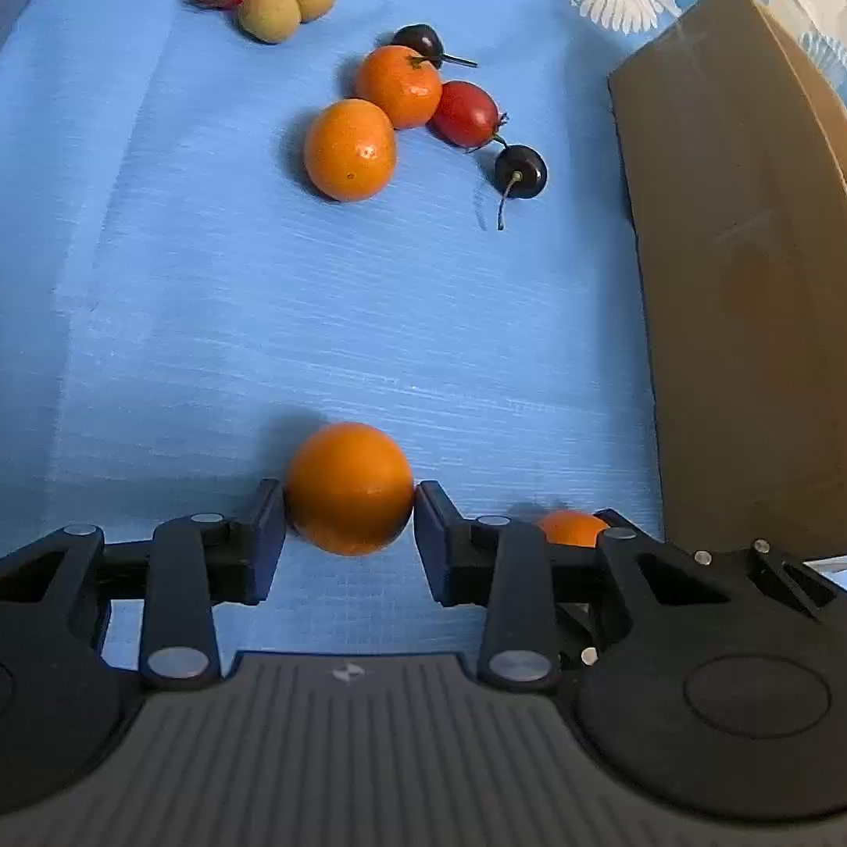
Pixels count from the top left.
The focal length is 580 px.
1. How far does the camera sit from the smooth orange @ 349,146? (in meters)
0.202 m.
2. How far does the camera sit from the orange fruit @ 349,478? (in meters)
0.143 m.
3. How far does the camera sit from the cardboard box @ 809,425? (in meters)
0.190 m.
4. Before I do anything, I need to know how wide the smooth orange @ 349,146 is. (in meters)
0.034 m.
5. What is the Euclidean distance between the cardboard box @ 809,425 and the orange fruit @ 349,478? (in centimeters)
20.1 cm.
